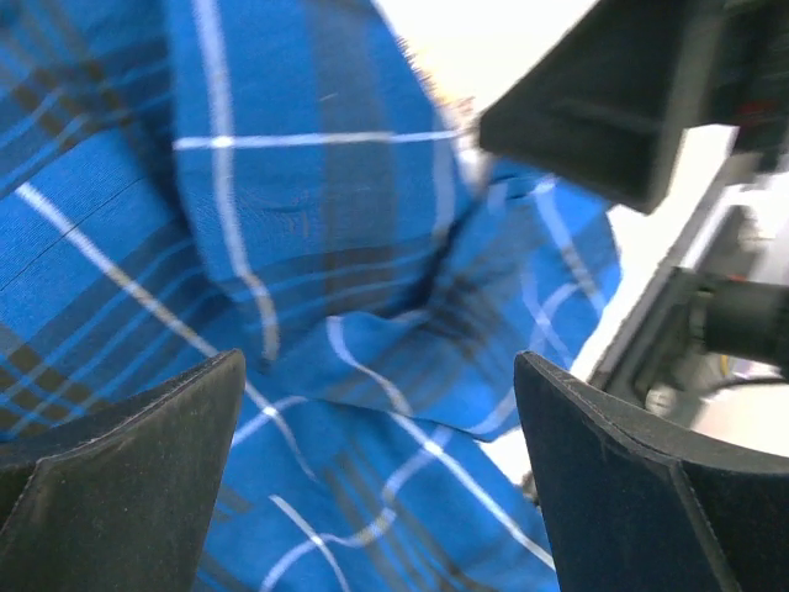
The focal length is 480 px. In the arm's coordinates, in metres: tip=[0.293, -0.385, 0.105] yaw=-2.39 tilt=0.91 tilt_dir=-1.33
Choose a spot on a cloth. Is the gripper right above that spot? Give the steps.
Cloth: at (231, 175)
Spot straight below the gripper: (313, 336)
Gap right in the picture ≈ -0.034 m
Gap up in the picture ≈ 0.059 m
Picture right, in the arm's axes = (cos(yaw), sin(yaw)) = (cos(-2.39), sin(-2.39)) = (-0.731, -0.683)
Picture up, in the arm's axes = (-sin(yaw), cos(yaw)) = (0.683, -0.731)
Move = gap right · picture right + gap up · picture up = -0.034 · (-0.731, -0.683) + 0.059 · (0.683, -0.731) = (0.065, -0.020) m
Goal = tip + move = (0.293, -0.385) + (0.065, -0.020) = (0.358, -0.405) m
Distance to move = √(0.065² + (-0.020)²) = 0.068 m
Lined up (within 0.02 m)? 0.068 ≥ 0.02, so no
